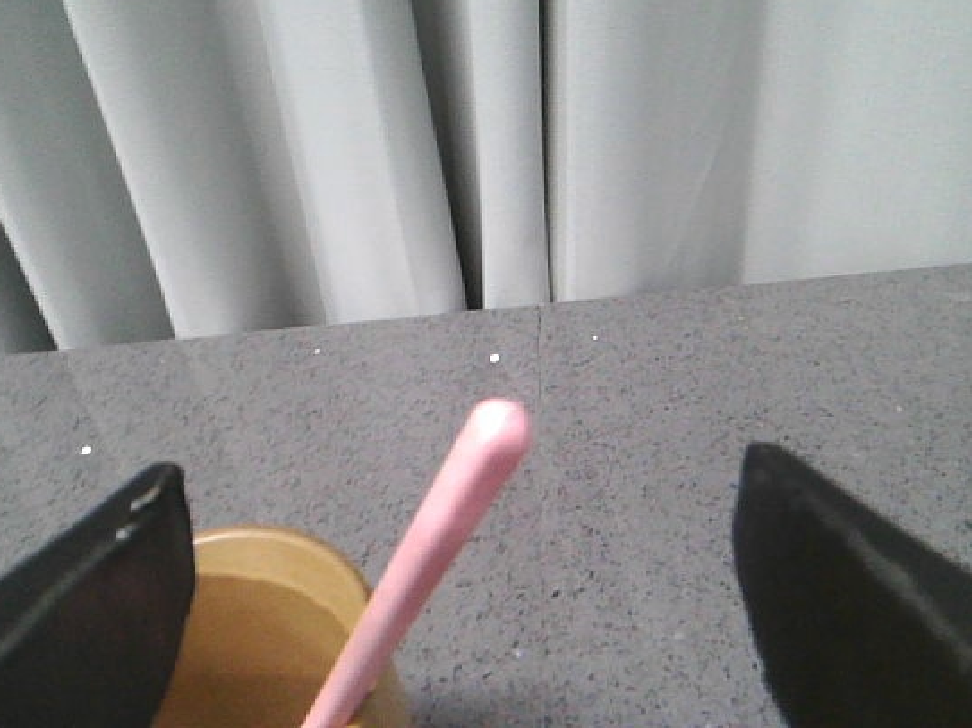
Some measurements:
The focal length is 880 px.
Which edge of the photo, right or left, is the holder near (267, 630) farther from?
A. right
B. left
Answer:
A
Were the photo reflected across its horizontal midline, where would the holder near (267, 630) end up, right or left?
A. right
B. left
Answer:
B
